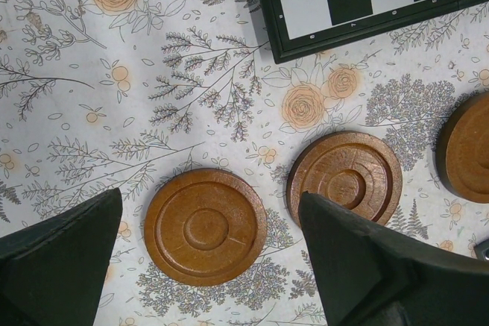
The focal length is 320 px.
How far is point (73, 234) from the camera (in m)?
0.099
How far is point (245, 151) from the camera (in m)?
0.283
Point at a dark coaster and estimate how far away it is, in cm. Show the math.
Location: (482, 151)
Endpoints: (483, 94), (483, 202)
Size in pixels = 202 − 94 = 108 px
Real size ≈ 10.6 cm
Depth = focal length × real size ÷ size in pixels = 320 × 10.6 ÷ 108 = 31.4 cm
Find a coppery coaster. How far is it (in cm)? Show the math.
Location: (206, 215)
Endpoints: (144, 227), (266, 227)
Size in pixels = 266 − 144 = 122 px
Real size ≈ 10.8 cm
Depth = focal length × real size ÷ size in pixels = 320 × 10.8 ÷ 122 = 28.3 cm
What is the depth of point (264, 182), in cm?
29.2
